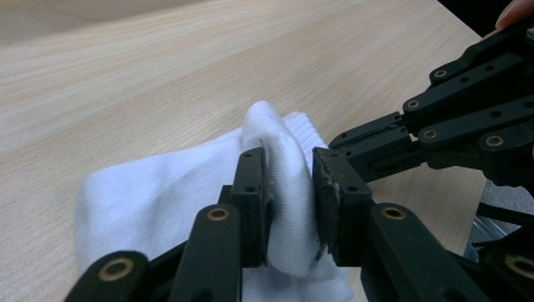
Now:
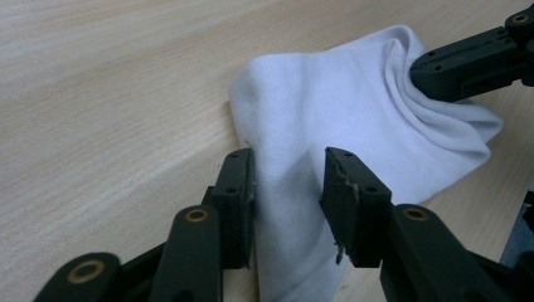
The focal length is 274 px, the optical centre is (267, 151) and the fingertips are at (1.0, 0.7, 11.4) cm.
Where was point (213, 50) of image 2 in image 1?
[72, 153]
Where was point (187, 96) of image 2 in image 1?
[22, 219]
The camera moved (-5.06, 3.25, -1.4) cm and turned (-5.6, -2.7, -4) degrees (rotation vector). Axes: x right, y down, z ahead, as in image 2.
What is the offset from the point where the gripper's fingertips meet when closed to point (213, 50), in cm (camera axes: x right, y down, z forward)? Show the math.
Match in image 1: (72, 153)
Lens distortion: small
With the camera's turn undone = (72, 153) rotated by (5.6, 2.7, 4) degrees = (91, 114)
Shift in x = 91 - 213 = -122 px
Pixels from centre = 91 - 267 = -176 px
Depth = (focal length × move right - pixels from centre × move ahead) / shift = (274 × (-5.06) - (-176) × (-1.4)) / (-122) = (-1386.44 - 246.4) / (-122) = -1632.84 / (-122) = 13.4 cm
Right of the camera = (x - centre x) × depth / focal length = (213 - 267) × 13.4 / 274 = -2.6 cm
Down from the camera = (y - centre y) × depth / focal length = (50 - 151) × 13.4 / 274 = -4.9 cm
From the fingertips = (right, down, depth) - fingertips = (-2.6, -4.9, 13.4) - (1.0, 0.7, 11.4) = (-3.6, -5.6, 2.0) cm
Is that point where the fingertips would close? no
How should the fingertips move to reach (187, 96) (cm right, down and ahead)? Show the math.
Match in image 1: (22, 219)
Lens distortion: small
With the camera's turn undone = (22, 219) rotated by (5.6, 2.7, 4) degrees = (45, 173)
Shift in x = 45 - 187 = -142 px
Pixels from centre = 45 - 267 = -222 px
Depth = (focal length × move right - pixels from centre × move ahead) / shift = (274 × (-5.06) - (-222) × (-1.4)) / (-142) = (-1386.44 - 310.8) / (-142) = -1697.24 / (-142) = 12.0 cm
Right of the camera = (x - centre x) × depth / focal length = (187 - 267) × 12.0 / 274 = -3.5 cm
Down from the camera = (y - centre y) × depth / focal length = (96 - 151) × 12.0 / 274 = -2.4 cm
From the fingertips = (right, down, depth) - fingertips = (-3.5, -2.4, 12.0) - (1.0, 0.7, 11.4) = (-4.5, -3.1, 0.6) cm
Is that point where the fingertips would close? no
